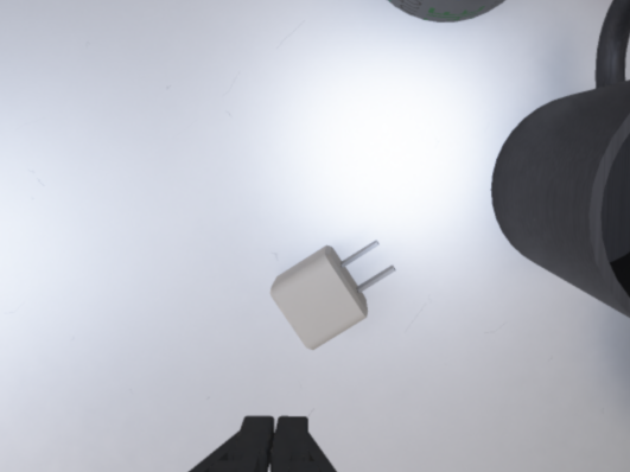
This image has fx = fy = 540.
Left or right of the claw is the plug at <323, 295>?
right
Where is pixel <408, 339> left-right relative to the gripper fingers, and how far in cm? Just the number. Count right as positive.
5.0
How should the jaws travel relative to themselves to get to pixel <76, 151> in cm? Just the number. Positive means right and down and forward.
[-9.5, -7.4, 10.5]
